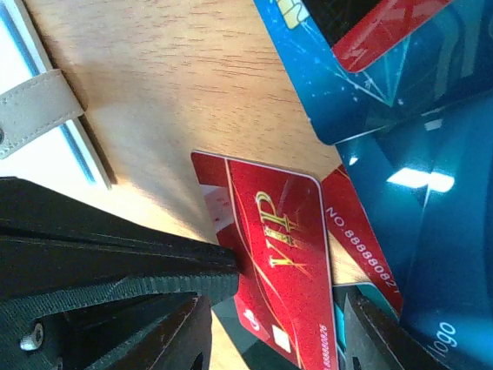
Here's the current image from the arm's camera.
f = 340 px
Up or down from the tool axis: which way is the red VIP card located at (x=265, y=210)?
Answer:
up
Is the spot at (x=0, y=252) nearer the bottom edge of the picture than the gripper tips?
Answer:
no
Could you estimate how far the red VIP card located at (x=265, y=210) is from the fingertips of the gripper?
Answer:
1.2 inches
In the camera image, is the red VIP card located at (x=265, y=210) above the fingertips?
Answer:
yes
